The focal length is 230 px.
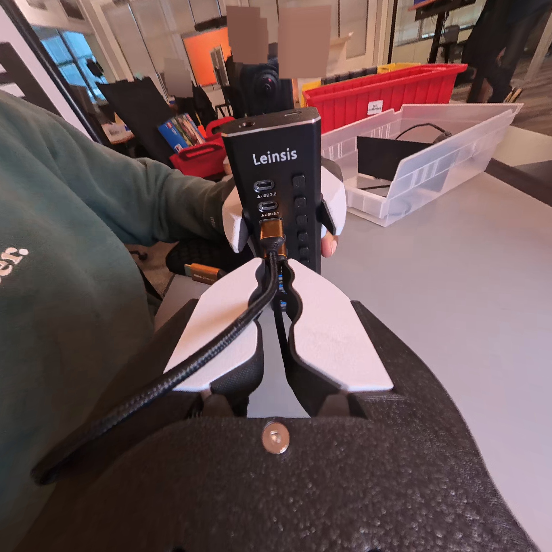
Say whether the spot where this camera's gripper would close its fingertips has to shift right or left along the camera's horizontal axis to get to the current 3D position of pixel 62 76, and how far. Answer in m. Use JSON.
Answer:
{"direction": "left", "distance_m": 0.459}

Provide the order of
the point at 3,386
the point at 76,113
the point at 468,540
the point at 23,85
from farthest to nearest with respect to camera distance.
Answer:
the point at 76,113 → the point at 23,85 → the point at 3,386 → the point at 468,540

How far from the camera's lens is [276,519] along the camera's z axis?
0.129 feet

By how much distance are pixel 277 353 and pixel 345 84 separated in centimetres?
97.9

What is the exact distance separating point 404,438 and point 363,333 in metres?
0.032

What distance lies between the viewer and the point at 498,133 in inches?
14.90

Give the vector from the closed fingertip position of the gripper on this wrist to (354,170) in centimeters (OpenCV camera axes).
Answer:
(17.5, -22.7, 37.2)

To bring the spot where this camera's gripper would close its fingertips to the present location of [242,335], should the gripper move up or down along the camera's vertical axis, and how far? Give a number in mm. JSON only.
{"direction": "down", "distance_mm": 29}

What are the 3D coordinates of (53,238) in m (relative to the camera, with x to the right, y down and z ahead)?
(-0.199, -0.034, 0.207)

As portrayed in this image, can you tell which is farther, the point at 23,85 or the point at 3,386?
the point at 23,85

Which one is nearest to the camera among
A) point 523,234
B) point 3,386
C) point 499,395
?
point 3,386

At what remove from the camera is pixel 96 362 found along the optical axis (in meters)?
0.206

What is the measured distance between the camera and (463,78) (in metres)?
2.661

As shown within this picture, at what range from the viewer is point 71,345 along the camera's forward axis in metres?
0.194

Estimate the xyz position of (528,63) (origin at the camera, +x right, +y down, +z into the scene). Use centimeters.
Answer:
(459.5, -385.8, 421.4)

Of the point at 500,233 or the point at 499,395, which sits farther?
the point at 500,233

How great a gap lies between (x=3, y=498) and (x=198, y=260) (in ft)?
0.876

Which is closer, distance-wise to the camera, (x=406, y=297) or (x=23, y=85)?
(x=406, y=297)

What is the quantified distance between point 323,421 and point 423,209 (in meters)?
0.423

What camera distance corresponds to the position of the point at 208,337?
79mm

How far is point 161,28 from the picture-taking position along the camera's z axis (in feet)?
15.202

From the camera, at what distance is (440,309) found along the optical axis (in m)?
0.240

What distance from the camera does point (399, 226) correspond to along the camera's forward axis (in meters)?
0.357

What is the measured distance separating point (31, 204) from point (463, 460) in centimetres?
31.6

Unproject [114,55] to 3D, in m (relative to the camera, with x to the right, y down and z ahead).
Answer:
(-3.269, -4.474, 4.690)

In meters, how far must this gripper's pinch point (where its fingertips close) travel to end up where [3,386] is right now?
0.200

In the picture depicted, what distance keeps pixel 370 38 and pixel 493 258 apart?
7155 millimetres
